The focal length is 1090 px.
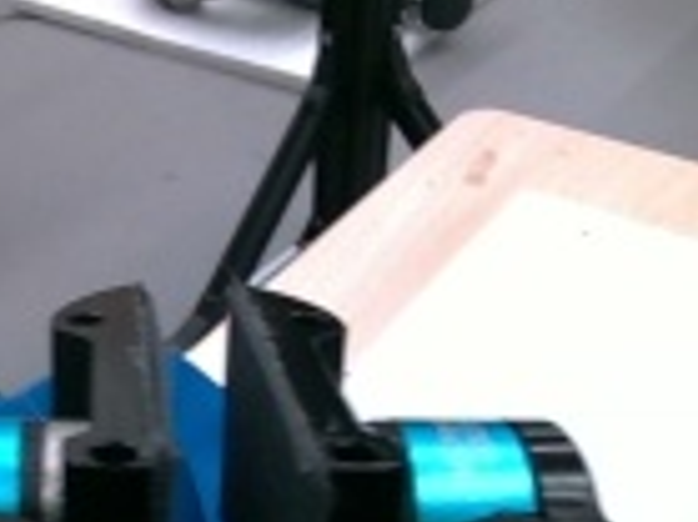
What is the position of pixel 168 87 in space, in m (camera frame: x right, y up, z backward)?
(-0.350, 0.335, -2.106)

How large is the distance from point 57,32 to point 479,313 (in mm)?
1912

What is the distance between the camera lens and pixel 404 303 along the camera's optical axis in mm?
595

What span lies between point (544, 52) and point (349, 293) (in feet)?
5.804

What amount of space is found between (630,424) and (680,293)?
111mm

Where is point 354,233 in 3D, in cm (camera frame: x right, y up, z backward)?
(0.0, 1.6, -66.2)

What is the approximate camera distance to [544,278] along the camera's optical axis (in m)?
0.615

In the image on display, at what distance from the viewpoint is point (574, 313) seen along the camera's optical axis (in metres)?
0.591

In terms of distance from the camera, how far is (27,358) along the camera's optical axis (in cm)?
144.3

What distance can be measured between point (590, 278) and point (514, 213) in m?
0.070

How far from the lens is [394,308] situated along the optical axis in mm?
590

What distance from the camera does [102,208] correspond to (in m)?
1.762

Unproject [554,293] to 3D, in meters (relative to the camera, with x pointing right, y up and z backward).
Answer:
(0.101, -0.018, -0.604)

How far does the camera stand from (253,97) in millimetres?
2078

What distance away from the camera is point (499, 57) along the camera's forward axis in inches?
88.78

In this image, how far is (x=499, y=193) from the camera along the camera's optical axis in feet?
2.302

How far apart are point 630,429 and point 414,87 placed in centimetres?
107.5
